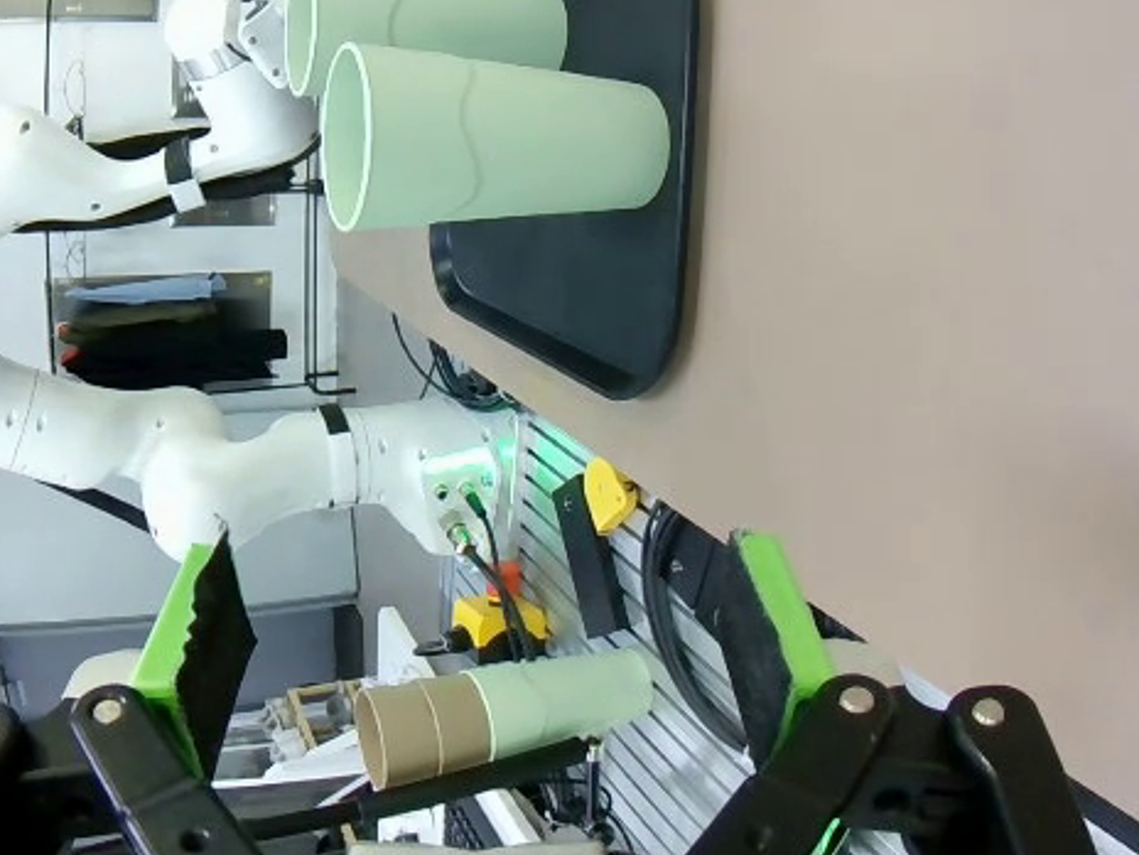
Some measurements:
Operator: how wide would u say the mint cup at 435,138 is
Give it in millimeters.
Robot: 72 millimeters
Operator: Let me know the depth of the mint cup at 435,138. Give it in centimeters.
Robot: 37.4 centimeters
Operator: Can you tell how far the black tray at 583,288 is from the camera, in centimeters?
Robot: 52.0 centimeters
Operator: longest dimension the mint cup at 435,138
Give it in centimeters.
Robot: 17.3 centimeters
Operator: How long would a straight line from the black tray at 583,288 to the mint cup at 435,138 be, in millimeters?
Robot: 178 millimeters
